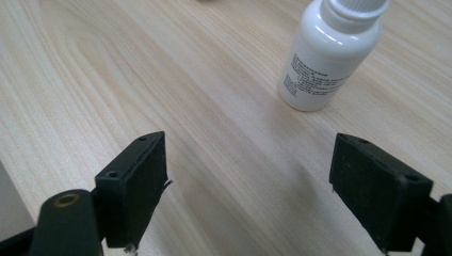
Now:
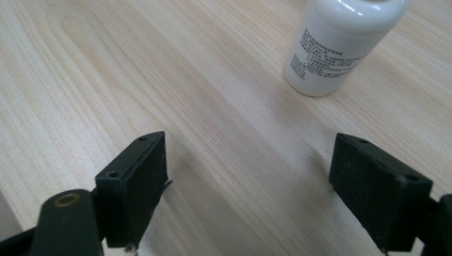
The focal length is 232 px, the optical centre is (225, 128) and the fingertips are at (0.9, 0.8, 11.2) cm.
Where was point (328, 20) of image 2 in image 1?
[313, 47]
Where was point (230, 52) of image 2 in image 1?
[230, 71]
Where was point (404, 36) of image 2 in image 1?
[388, 57]
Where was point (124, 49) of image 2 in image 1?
[133, 68]
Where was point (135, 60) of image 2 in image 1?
[144, 77]
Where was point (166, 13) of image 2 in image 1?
[172, 35]
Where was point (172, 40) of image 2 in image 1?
[177, 59]
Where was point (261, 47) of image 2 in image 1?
[258, 66]
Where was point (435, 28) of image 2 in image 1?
[415, 50]
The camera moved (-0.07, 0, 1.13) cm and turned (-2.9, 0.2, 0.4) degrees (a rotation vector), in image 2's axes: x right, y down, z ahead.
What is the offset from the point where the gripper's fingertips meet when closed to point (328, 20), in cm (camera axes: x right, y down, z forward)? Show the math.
Same point in image 1: (313, 47)
Lens distortion: small
Without the rotation = (313, 47) rotated by (2.9, -0.2, -0.4) degrees = (313, 33)
Shift in x = 313 - 328 = -15 px
Pixels from centre = 313 - 225 = 88 px
Depth = (focal length * move right - pixels from centre * move ahead) / shift = (232 * (-0.07) - 88 * 1.13) / (-15) = (-16.24 - 99.44) / (-15) = -115.68 / (-15) = 7.7 cm
Right of the camera = (x - centre x) * depth / focal length = (328 - 225) * 7.7 / 232 = 3.4 cm
Down from the camera = (y - centre y) * depth / focal length = (20 - 128) * 7.7 / 232 = -3.6 cm
Offset = (right, down, depth) - fingertips = (3.4, -3.6, 7.7) - (0.9, 0.8, 11.2) = (2.5, -4.4, -3.5) cm
Between the fingers? no
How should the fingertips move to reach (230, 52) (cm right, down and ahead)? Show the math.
Same point in image 1: (230, 71)
Lens distortion: small
Without the rotation = (230, 71) rotated by (2.9, -0.2, -0.4) degrees = (229, 58)
Shift in y = 58 - 52 = 6 px, too small to triangulate
Estimated depth ≈ 12.6 cm
Right of the camera = (x - centre x) * depth / focal length = (230 - 225) * 12.6 / 232 = 0.3 cm
Down from the camera = (y - centre y) * depth / focal length = (52 - 128) * 12.6 / 232 = -4.1 cm
Offset = (right, down, depth) - fingertips = (0.3, -4.1, 12.6) - (0.9, 0.8, 11.2) = (-0.6, -4.9, 1.4) cm
Between the fingers? no
